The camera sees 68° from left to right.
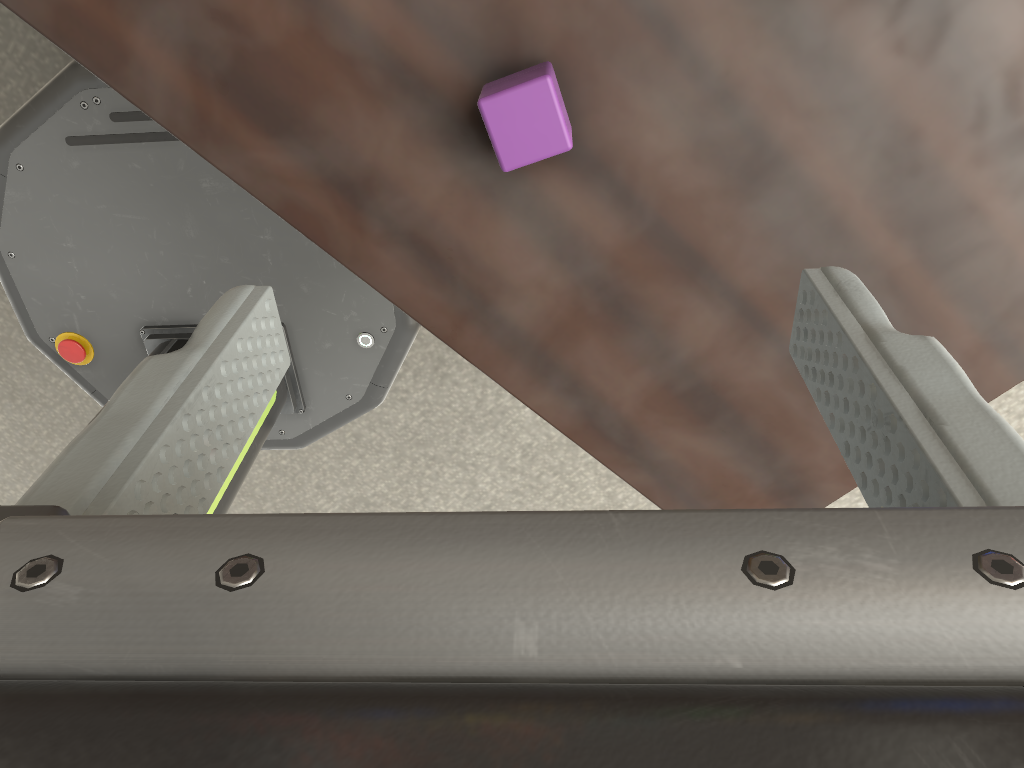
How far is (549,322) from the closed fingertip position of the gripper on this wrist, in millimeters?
183

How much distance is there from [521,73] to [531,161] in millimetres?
34

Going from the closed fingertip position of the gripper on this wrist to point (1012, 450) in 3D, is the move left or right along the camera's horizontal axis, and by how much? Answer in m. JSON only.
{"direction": "right", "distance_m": 0.063}

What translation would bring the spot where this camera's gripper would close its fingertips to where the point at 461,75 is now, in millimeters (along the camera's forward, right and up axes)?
(126, -24, 104)

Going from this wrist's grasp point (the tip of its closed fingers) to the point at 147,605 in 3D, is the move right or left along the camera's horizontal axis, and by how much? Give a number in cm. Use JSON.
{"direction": "left", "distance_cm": 3.9}

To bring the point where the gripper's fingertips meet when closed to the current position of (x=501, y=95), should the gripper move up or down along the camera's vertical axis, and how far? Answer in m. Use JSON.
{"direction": "up", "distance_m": 0.087}

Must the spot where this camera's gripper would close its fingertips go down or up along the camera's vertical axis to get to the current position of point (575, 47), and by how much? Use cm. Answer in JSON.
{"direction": "up", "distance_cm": 11.1}

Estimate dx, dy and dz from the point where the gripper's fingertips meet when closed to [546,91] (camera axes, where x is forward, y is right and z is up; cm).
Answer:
(10.1, 0.8, 8.8)

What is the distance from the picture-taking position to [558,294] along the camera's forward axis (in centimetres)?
33.7

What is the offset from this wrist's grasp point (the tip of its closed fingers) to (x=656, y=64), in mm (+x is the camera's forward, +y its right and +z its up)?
(120, 50, 106)

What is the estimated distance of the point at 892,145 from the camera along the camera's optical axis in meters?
0.295

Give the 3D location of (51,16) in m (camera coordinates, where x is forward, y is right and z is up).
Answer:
(0.284, -0.174, 0.139)

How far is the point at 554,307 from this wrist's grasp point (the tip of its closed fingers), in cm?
17.9

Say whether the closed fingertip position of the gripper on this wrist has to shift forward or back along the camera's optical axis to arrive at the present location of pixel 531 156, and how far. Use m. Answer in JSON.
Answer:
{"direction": "forward", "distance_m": 0.113}

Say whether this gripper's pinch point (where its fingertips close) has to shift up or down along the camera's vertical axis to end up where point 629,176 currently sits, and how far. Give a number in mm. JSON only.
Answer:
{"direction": "up", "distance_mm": 70}

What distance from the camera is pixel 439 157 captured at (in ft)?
1.005

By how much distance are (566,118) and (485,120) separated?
3.1cm

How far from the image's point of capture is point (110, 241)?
86.8 centimetres

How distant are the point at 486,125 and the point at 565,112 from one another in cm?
3.3

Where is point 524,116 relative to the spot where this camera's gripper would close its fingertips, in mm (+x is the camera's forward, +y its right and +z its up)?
(106, 0, 81)
